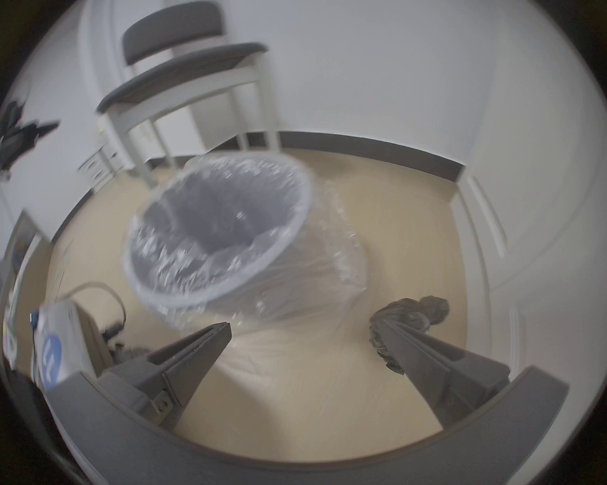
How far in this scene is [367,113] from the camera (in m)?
0.533

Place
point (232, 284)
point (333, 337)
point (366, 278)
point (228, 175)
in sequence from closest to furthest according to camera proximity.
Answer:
1. point (232, 284)
2. point (228, 175)
3. point (333, 337)
4. point (366, 278)

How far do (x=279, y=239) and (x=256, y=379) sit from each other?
0.281 meters

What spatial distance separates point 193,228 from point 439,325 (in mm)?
500

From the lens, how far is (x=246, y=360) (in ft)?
0.840

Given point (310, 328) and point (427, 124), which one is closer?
point (310, 328)

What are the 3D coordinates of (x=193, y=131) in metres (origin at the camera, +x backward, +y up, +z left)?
(-0.579, 0.523, 0.516)

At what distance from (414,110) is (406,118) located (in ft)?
0.151

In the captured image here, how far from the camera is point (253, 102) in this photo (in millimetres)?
653

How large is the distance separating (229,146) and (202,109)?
0.829 feet

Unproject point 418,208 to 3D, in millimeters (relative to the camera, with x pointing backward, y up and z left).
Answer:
(-463, 112, -373)

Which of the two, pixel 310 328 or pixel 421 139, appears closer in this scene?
pixel 310 328

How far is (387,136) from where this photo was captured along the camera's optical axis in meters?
0.573

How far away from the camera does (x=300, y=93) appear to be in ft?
1.842

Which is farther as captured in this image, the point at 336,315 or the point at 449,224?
the point at 449,224

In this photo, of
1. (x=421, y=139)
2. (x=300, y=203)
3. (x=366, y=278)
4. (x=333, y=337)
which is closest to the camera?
(x=300, y=203)

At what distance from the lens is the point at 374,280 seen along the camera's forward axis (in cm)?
33.8

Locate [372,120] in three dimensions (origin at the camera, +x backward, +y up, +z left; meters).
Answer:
(-0.545, 0.506, -0.285)

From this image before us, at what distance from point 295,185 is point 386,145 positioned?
0.674m

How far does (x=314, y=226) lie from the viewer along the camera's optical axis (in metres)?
0.137

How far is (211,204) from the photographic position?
0.244 meters

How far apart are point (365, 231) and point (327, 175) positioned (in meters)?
0.302

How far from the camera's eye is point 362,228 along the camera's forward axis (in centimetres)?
42.9
